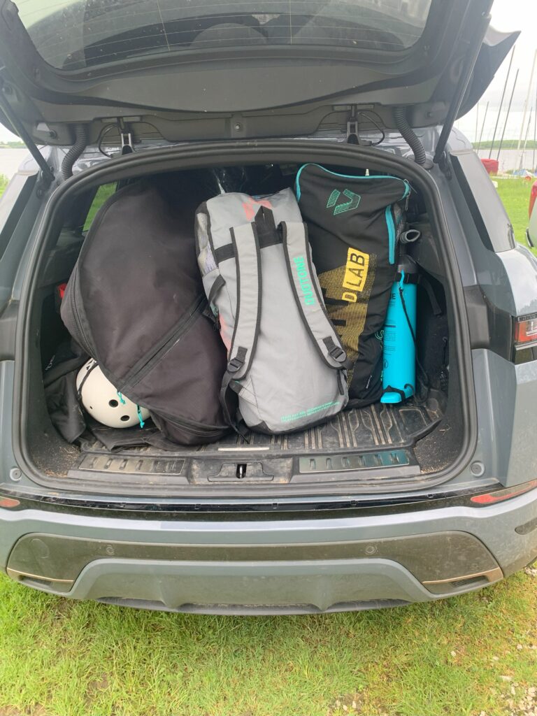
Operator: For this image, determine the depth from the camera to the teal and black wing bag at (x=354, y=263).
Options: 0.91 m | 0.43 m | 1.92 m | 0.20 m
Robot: 1.92 m
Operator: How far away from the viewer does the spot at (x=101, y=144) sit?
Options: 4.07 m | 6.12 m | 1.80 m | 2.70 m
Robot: 1.80 m
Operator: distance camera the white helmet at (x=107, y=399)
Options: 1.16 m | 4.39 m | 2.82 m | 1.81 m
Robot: 1.81 m
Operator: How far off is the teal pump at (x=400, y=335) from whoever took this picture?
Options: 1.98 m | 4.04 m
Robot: 1.98 m
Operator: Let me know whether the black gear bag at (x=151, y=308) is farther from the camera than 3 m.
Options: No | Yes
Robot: No
